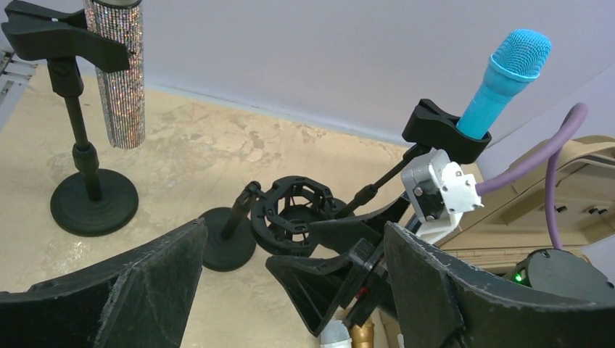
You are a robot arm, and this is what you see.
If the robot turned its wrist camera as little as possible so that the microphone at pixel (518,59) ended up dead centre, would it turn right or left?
Right

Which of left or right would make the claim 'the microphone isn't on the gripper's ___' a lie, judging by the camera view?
Right

